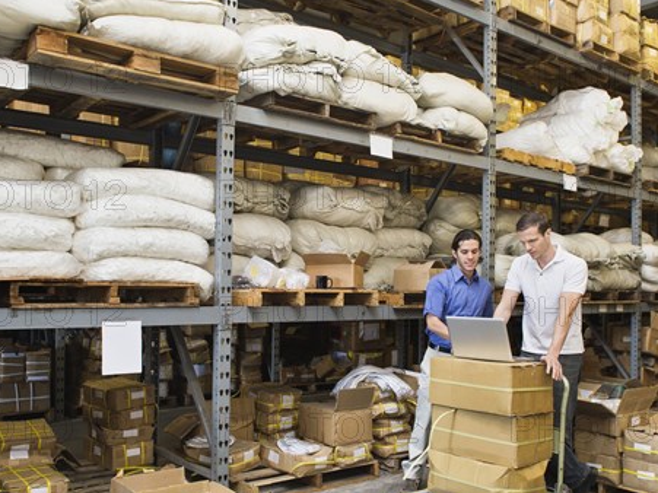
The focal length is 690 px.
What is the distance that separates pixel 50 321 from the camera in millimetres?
3998

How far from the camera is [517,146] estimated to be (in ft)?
23.8

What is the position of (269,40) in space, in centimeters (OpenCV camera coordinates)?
(-42, -146, 494)

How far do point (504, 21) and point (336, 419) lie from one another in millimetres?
4148

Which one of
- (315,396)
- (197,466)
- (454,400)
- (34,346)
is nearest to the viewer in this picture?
(454,400)

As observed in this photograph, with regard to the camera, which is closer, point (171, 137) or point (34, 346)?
point (171, 137)

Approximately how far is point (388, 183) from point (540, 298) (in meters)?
3.20

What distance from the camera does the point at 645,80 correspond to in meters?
8.42

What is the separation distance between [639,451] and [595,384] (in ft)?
2.99

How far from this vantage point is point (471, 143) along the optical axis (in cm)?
629

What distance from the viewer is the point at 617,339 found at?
8737 millimetres

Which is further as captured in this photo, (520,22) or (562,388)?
(520,22)

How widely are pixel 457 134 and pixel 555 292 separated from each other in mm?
1873

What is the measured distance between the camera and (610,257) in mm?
7664

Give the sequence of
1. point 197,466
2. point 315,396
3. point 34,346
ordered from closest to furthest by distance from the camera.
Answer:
1. point 197,466
2. point 315,396
3. point 34,346

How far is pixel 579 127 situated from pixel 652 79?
78.3 inches

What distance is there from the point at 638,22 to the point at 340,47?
4666 mm

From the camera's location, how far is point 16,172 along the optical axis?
13.4ft

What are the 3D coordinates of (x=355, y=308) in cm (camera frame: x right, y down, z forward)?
(21, 49, 544)

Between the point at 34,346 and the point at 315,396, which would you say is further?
the point at 34,346

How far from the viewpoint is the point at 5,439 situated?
469cm

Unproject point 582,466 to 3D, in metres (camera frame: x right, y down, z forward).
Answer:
(1.73, 1.50, 4.56)

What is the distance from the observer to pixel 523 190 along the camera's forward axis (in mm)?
9006
